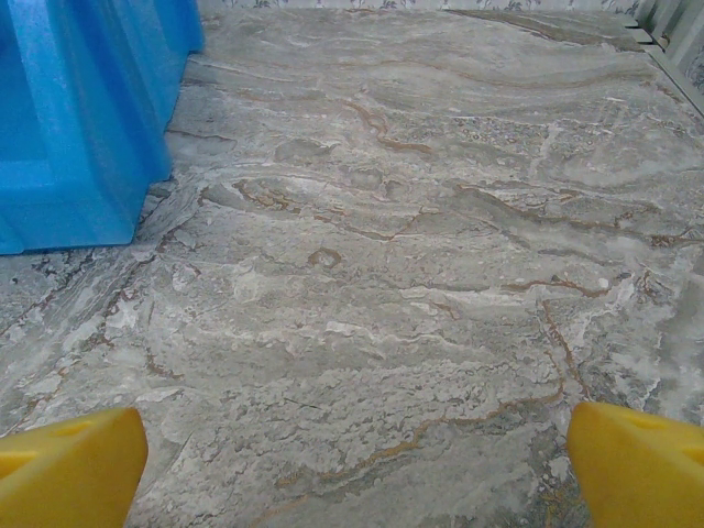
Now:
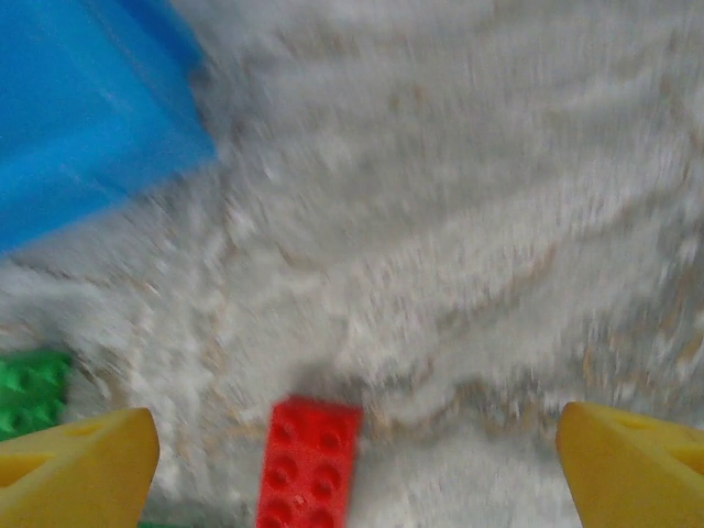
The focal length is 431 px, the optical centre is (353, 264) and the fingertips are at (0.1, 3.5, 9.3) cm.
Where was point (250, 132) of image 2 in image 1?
[177, 245]
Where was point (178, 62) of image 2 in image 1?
[143, 169]
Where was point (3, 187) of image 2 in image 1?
out of view
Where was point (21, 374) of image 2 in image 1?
out of view
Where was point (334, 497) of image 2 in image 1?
out of view
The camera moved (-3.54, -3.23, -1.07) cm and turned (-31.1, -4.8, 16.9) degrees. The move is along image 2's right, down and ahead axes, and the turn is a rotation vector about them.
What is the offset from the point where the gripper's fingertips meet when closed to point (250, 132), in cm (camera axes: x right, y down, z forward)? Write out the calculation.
Same point in image 1: (177, 245)
Lens distortion: small
Corrected for the turn = (177, 245) rotated by (31.1, 4.8, -16.9) degrees = (160, 46)
Disparity in x = 160 - 250 = -90 px
Pixels from centre = 160 - 353 = -193 px
Depth = (focal length * move right - pixels from centre * move ahead) / disparity = (431 * (-3.54) - (-193) * (-1.07)) / (-90) = (-1525.74 - 206.51) / (-90) = -1732.25 / (-90) = 19.2 cm
Right of the camera = (x - centre x) * depth / focal length = (250 - 353) * 19.2 / 431 = -4.6 cm
Down from the camera = (y - centre y) * depth / focal length = (132 - 264) * 19.2 / 431 = -5.9 cm
From the fingertips = (right, down, depth) - fingertips = (-4.6, -5.9, 19.2) - (0.1, 3.5, 9.3) = (-4.7, -9.4, 9.9) cm
Is that point where the fingertips would close? no
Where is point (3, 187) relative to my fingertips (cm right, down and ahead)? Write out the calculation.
Same point in image 1: out of view, so can't triangulate
Depth ~ 14.2 cm
Right of the camera ~ -11.7 cm
Down from the camera ~ -2.6 cm
From the fingertips = (right, down, depth) - fingertips = (-11.7, -2.6, 14.2) - (0.1, 3.5, 9.3) = (-11.8, -6.1, 4.9) cm
Is that point where the fingertips would close? no
